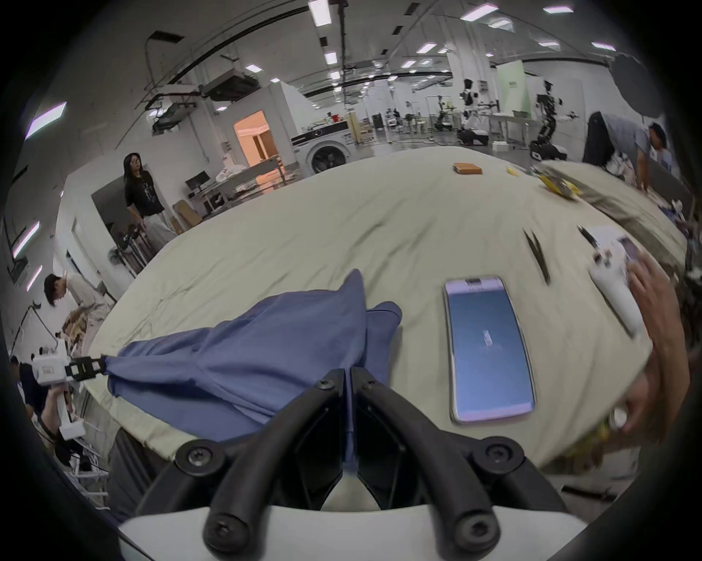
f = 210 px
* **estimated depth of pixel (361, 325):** 15.2 cm.
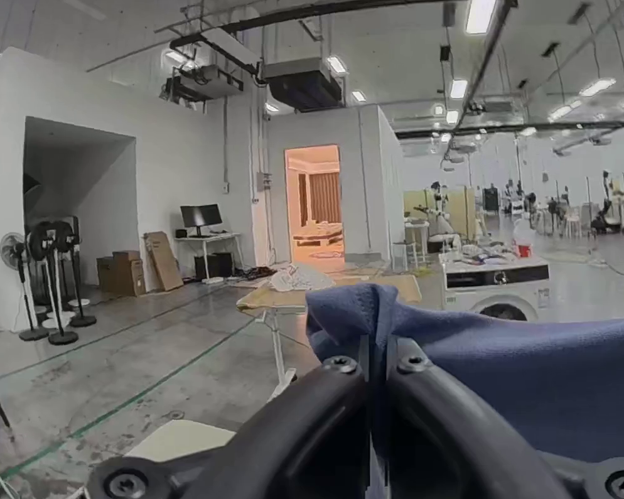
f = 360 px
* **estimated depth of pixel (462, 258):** 196.6 cm.
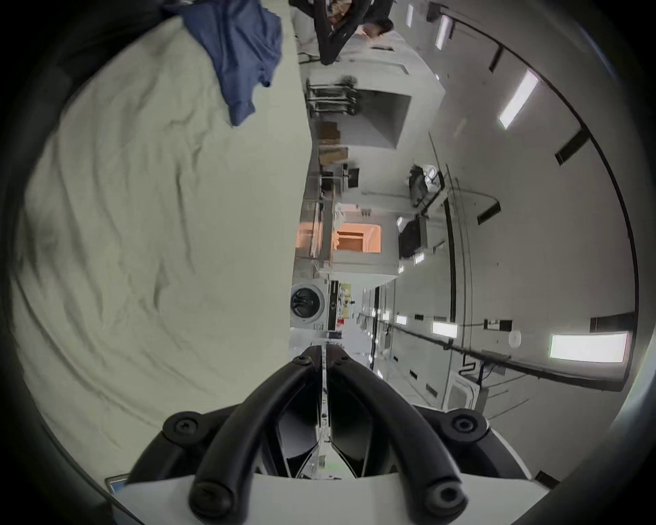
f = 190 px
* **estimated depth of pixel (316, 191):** 582.8 cm.
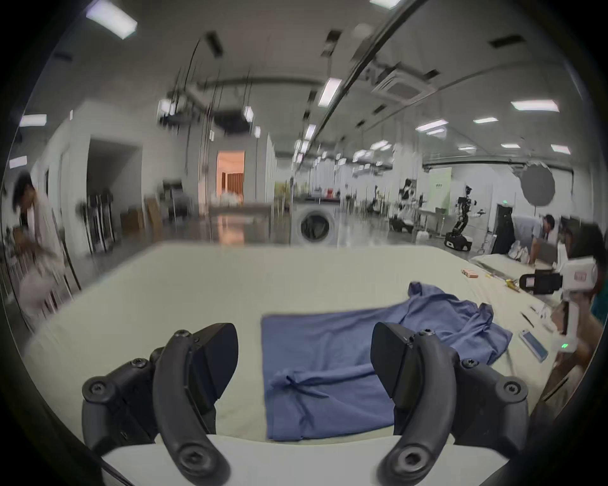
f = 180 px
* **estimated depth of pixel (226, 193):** 216.7 cm.
